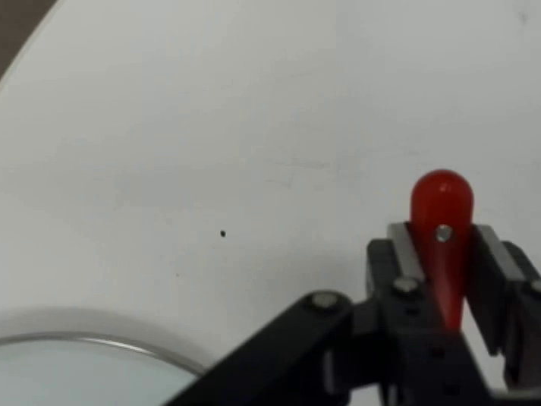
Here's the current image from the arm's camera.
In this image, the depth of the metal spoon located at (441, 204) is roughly 153 millimeters.
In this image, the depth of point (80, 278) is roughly 267 millimeters.
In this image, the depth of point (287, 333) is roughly 112 millimeters.
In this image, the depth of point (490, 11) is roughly 239 millimeters.
